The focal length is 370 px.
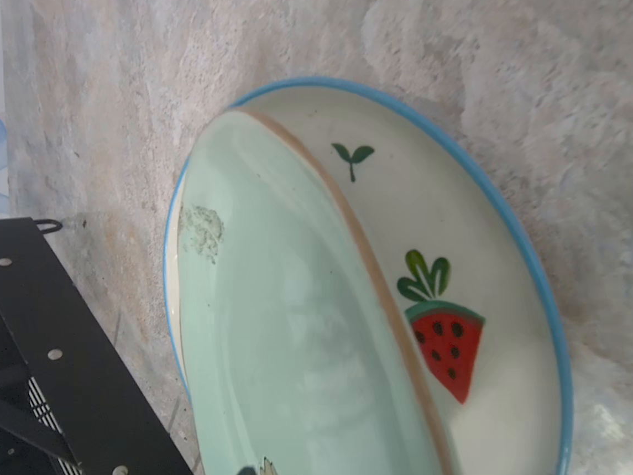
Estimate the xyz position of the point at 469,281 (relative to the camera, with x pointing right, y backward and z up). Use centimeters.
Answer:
(4.9, -11.6, -1.4)

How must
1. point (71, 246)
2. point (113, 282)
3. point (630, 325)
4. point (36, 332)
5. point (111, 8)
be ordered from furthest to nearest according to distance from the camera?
point (71, 246) > point (113, 282) > point (36, 332) > point (111, 8) > point (630, 325)

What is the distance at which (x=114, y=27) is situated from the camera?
0.843ft

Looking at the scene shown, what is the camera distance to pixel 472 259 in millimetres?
114

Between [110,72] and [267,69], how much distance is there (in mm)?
149

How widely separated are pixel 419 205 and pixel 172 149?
169 mm

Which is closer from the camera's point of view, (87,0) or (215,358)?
(215,358)

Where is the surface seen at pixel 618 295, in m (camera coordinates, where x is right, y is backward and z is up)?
(0.087, -0.099, -0.016)

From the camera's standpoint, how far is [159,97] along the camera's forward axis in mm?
237

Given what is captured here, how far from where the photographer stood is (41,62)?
0.339 m

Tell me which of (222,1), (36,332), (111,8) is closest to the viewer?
(222,1)

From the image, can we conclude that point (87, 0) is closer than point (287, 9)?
No

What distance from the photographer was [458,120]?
124 millimetres

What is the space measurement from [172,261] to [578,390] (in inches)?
7.41

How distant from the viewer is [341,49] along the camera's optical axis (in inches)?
5.92

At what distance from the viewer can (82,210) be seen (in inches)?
13.23

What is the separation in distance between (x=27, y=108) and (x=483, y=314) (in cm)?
43.3

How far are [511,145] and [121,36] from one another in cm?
24.3

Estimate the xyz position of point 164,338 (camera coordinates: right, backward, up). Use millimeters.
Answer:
(-110, -278, -71)

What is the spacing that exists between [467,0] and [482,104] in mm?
29

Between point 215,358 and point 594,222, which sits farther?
point 215,358

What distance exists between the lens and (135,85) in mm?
252

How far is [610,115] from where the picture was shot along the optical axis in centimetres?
9.8
